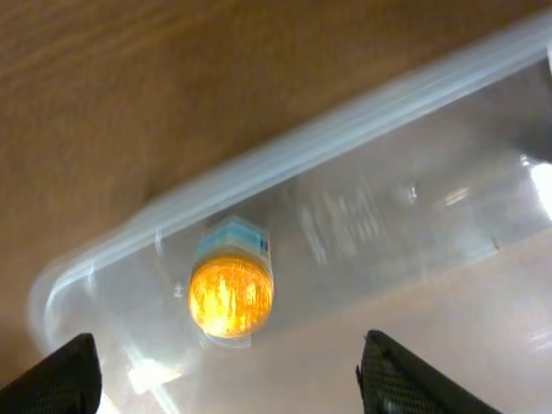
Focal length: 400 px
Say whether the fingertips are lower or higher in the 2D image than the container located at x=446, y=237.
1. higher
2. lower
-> 2
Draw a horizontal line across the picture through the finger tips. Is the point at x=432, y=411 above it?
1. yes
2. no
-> 2
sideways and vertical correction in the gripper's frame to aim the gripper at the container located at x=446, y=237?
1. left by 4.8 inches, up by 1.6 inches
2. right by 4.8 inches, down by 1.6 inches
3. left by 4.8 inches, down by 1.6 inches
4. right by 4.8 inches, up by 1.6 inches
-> 2
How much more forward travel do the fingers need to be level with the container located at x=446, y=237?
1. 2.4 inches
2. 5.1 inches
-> 2
